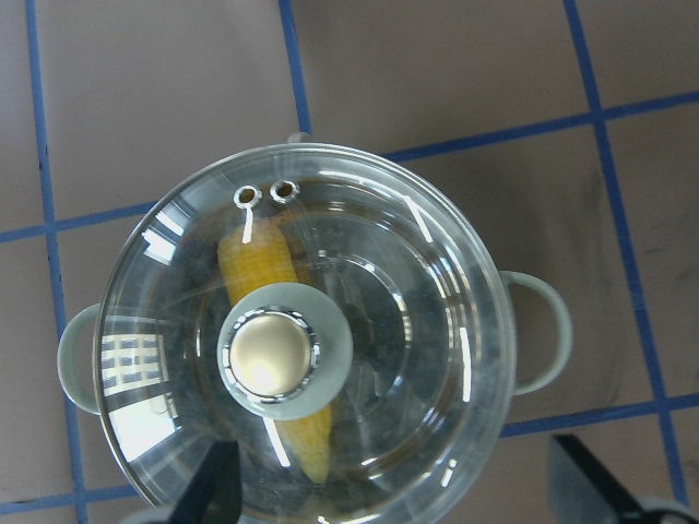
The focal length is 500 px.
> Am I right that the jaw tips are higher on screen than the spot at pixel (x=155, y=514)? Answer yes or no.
Yes
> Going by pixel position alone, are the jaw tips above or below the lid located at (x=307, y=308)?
Below
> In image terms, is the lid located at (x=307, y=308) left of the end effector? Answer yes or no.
Yes
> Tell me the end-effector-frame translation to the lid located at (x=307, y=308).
0.035 m left, 0.027 m up and 0.095 m forward
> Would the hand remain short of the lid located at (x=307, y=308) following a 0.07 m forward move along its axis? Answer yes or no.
Yes
